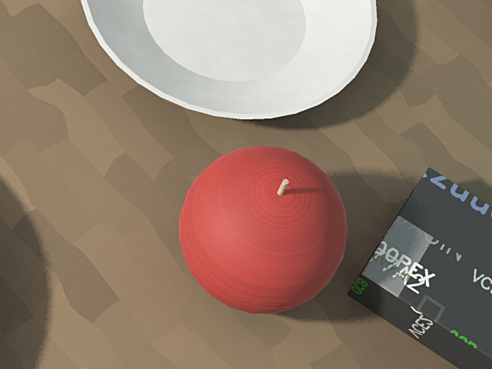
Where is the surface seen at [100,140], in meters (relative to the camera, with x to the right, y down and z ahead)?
(-0.074, -0.022, 0.525)

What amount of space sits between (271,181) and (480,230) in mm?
124

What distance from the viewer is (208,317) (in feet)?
1.607

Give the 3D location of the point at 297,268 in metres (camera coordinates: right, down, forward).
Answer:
(0.022, 0.036, 0.445)

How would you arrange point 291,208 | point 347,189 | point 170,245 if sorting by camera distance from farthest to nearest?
point 347,189, point 170,245, point 291,208

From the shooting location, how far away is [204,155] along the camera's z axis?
0.533m

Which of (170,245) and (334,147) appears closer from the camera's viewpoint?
(170,245)

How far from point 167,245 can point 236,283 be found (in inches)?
2.61

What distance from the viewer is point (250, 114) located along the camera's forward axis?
20.59 inches

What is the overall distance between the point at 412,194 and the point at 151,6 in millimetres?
177

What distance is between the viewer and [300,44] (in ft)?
1.885

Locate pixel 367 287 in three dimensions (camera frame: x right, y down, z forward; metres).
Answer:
(0.058, 0.049, 0.493)

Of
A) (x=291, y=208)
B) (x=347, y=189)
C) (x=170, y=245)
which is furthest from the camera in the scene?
(x=347, y=189)

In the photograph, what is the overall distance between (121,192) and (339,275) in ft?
0.381

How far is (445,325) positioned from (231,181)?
0.124m

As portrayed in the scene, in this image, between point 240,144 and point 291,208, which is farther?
point 240,144

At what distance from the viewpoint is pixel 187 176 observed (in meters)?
0.525

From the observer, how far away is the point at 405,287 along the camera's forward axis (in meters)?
0.488

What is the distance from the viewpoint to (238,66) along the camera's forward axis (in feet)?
1.834

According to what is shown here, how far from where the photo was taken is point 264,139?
54.5cm

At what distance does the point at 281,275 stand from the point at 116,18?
184mm

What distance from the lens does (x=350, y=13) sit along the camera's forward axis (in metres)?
0.576

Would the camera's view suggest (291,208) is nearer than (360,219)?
Yes
